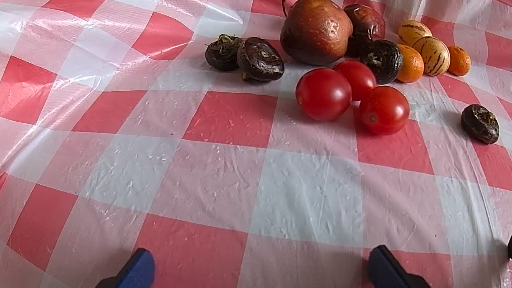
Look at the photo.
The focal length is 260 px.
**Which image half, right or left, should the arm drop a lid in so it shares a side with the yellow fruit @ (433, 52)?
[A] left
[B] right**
B

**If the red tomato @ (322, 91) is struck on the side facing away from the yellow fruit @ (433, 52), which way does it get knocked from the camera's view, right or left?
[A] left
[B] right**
B

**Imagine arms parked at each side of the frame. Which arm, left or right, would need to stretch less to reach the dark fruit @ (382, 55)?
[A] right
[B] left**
A

